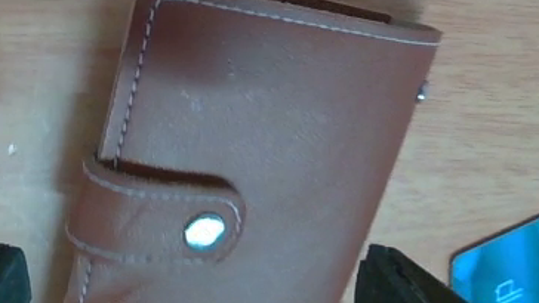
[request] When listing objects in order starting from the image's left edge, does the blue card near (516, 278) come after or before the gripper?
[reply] After
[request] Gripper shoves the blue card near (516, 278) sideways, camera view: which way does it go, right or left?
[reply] Right
